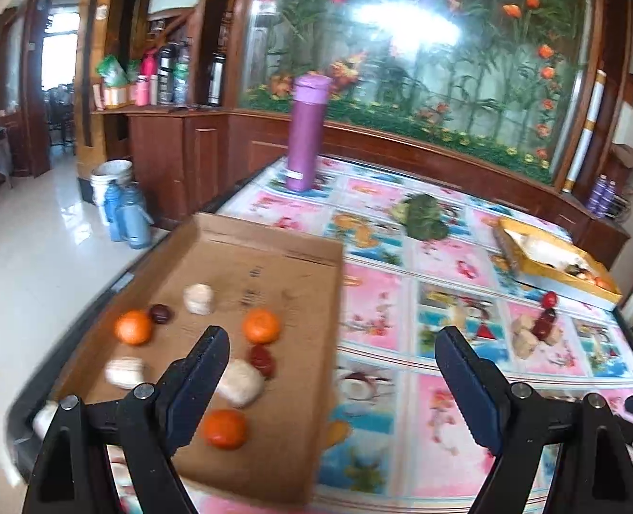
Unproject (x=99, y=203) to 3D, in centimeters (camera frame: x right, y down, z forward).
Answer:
(-138.8, -32.6, 148.2)

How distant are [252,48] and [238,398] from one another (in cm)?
158.2

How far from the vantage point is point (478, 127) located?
1.210 metres

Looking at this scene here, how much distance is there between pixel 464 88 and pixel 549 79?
512 millimetres

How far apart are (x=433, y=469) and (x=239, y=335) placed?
0.708 feet

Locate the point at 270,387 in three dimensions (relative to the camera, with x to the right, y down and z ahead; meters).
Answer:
(-0.040, 0.111, 0.233)

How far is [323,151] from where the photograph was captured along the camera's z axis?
137.8 centimetres

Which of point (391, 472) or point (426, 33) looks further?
point (426, 33)

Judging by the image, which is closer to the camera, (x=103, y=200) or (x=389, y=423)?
(x=389, y=423)

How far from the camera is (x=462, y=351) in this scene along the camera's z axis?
0.088 metres

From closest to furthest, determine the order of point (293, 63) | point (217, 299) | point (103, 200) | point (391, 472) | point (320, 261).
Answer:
point (391, 472)
point (217, 299)
point (320, 261)
point (293, 63)
point (103, 200)

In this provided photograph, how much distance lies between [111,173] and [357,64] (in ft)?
5.220

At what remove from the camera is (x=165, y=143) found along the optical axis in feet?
4.427

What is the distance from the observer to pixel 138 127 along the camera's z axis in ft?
4.357

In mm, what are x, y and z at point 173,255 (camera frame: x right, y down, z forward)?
(-176, -1, 332)

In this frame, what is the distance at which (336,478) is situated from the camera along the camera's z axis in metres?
0.176

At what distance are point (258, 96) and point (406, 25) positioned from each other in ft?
2.720

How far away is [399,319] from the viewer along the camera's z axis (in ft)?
1.063

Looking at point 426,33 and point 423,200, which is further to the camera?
point 426,33

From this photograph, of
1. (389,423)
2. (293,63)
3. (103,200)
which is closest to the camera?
(389,423)

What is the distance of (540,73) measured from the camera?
3.052 ft

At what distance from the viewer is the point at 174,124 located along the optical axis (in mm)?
1275

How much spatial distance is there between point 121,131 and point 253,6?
1257 millimetres
